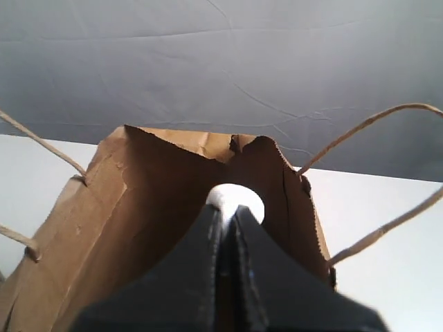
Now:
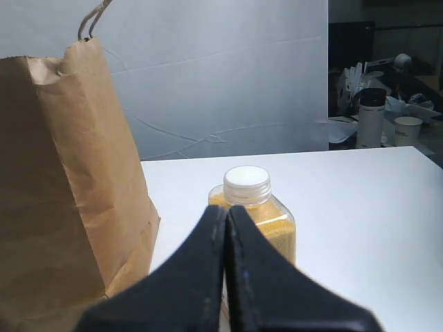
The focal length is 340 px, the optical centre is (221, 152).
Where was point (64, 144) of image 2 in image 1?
out of view
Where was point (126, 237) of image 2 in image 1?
out of view
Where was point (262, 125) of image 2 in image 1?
[381, 110]
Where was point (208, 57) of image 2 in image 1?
[338, 24]
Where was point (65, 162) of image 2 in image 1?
out of view
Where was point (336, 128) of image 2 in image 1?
out of view
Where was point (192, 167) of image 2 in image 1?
hidden
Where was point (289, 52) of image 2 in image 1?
out of view
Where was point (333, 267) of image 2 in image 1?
out of view
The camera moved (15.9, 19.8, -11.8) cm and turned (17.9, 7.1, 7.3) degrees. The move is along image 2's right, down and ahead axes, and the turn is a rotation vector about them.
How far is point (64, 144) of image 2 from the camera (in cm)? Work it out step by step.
Match in image 1: out of view, so can't triangulate
Depth by eye ~ 24.8 cm
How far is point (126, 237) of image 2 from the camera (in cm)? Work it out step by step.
Match in image 1: out of view, so can't triangulate
Depth by eye ~ 31.9 cm
